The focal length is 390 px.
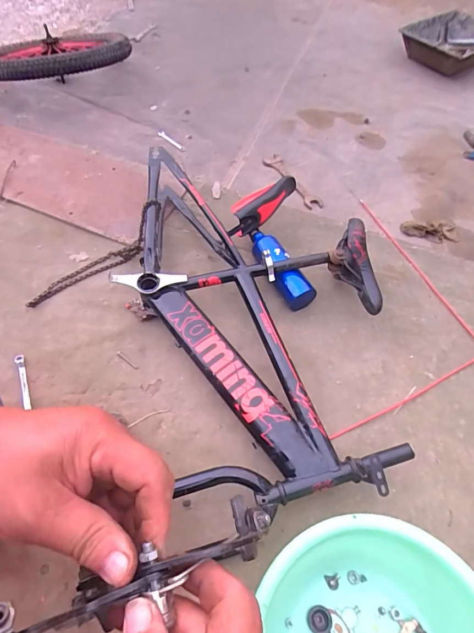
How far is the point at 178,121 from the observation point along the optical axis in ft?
3.889

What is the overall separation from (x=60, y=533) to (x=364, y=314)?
0.804 meters

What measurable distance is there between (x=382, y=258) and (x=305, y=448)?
0.544m

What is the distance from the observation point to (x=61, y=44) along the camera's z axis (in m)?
1.206

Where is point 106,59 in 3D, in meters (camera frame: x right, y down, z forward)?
(-0.358, -0.705, 1.072)

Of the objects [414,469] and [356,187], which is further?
[356,187]

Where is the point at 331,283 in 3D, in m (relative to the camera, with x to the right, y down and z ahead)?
(0.228, -0.080, 0.939)

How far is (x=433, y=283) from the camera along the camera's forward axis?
0.967m

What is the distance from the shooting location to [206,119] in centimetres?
122.7

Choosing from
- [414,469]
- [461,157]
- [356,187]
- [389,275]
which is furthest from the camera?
[461,157]

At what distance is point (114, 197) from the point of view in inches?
40.67

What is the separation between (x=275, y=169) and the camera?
1.115 metres

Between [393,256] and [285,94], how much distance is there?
70.3 centimetres

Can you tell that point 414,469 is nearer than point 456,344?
Yes

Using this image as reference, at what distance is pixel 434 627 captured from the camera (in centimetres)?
59.2

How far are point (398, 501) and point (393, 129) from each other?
1.102m

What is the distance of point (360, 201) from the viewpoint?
3.533 feet

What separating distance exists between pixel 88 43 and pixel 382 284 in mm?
1147

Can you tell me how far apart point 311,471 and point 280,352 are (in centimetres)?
21.6

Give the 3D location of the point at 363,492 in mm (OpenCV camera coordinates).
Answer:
(223, 311, 689)

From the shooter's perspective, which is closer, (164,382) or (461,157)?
(164,382)

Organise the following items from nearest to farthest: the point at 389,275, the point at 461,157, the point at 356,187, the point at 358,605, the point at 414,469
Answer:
the point at 358,605 → the point at 414,469 → the point at 389,275 → the point at 356,187 → the point at 461,157

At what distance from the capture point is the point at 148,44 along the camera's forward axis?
1369mm
